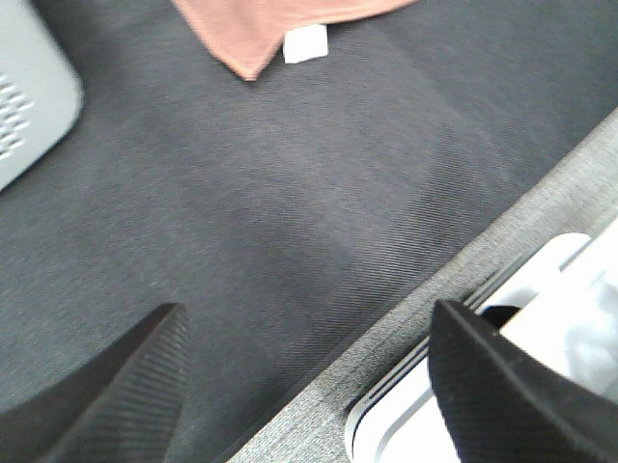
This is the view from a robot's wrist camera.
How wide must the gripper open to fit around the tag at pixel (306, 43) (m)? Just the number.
0.035
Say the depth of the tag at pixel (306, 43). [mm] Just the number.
368
